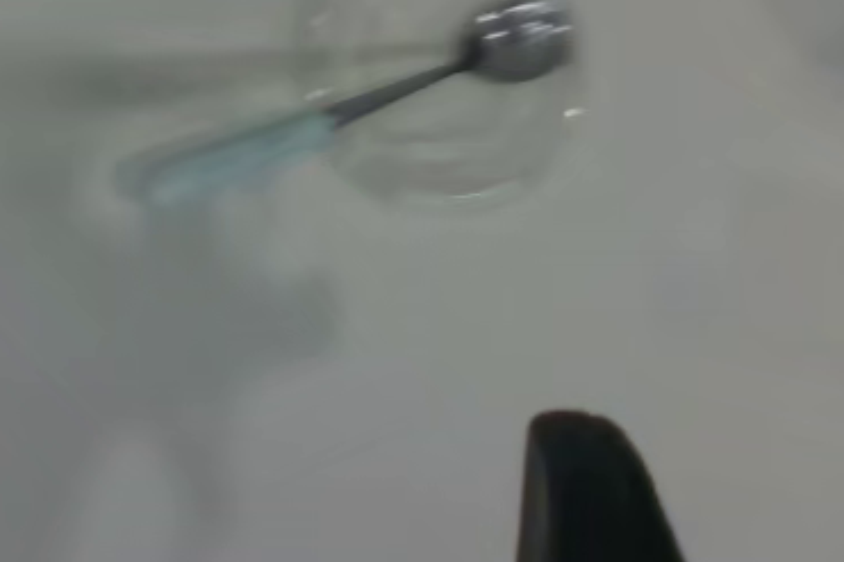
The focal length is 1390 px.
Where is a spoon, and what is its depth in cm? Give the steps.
Position in the image: (517, 39)
Opposite edges: (142, 202), (568, 17)
Size in pixels = √((568 − 142)² + (202 − 17)²) = 464 px
Actual size ≈ 14.6 cm
Depth = focal length × actual size ÷ size in pixels = 1390 × 14.6 ÷ 464 = 43.7 cm
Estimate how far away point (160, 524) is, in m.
0.421
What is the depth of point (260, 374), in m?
0.426
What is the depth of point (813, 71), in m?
0.453
